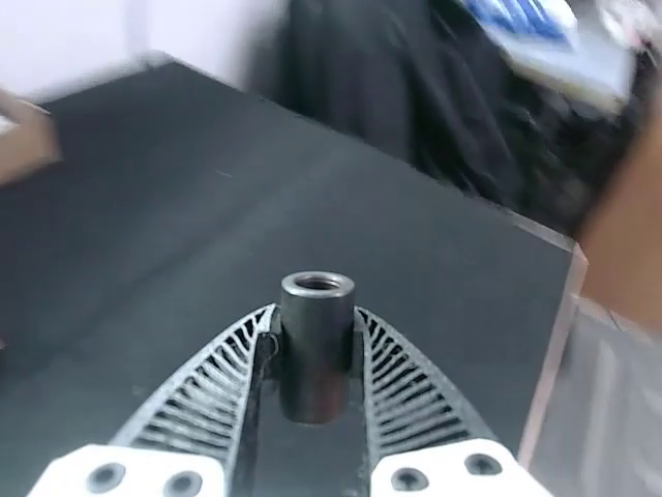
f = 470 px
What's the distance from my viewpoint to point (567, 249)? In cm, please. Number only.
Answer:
48.0
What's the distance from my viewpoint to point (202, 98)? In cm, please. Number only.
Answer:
59.9
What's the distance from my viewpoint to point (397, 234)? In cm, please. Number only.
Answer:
45.4
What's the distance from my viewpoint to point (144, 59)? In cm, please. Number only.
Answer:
64.0
